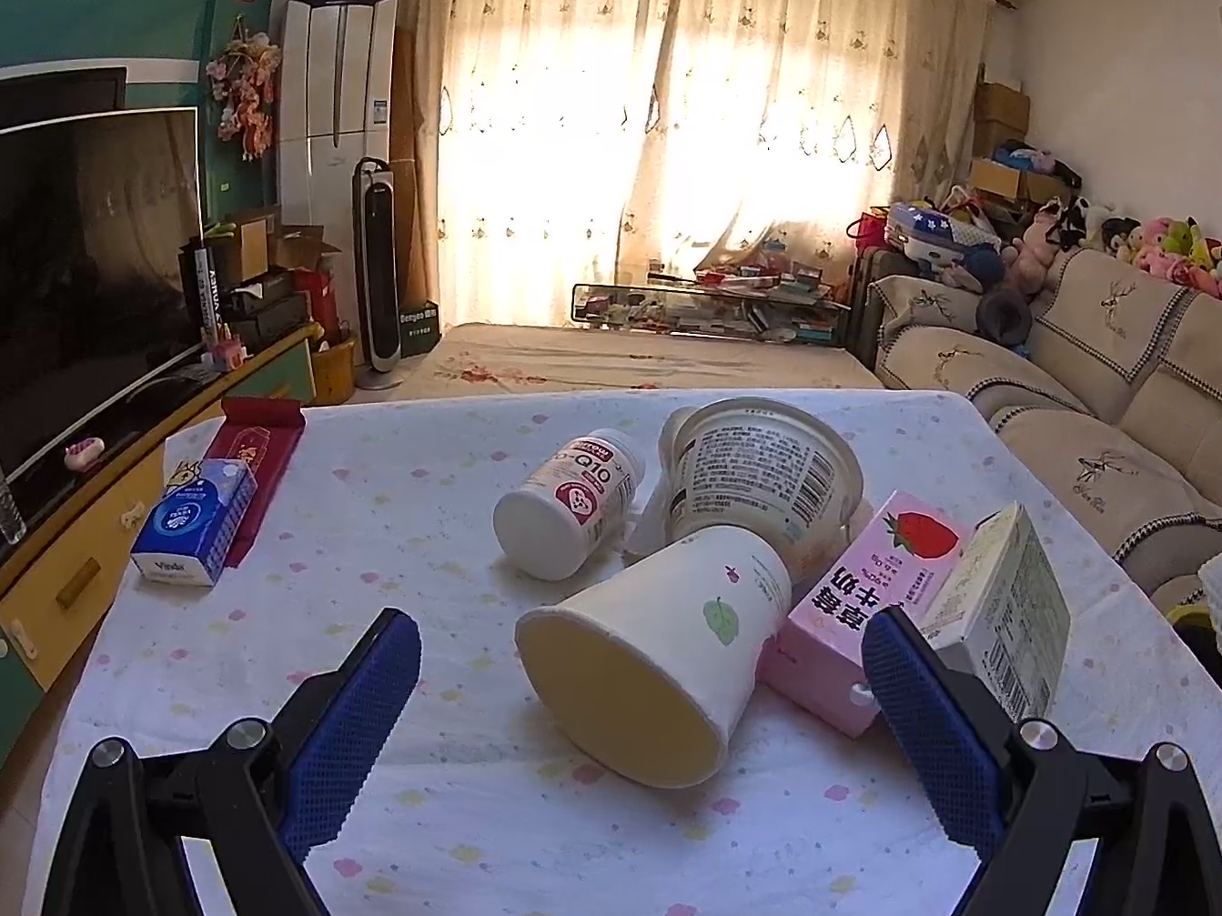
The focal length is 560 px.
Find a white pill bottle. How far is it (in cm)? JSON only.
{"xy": [576, 500], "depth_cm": 24.5}
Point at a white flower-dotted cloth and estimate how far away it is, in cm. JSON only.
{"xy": [520, 894], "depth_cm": 13.2}
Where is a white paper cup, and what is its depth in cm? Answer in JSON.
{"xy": [641, 664], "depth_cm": 14.7}
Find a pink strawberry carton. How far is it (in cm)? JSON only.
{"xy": [904, 554], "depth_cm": 22.8}
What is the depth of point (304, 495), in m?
0.287
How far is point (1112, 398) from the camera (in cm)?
134.9
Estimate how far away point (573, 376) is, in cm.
195.6
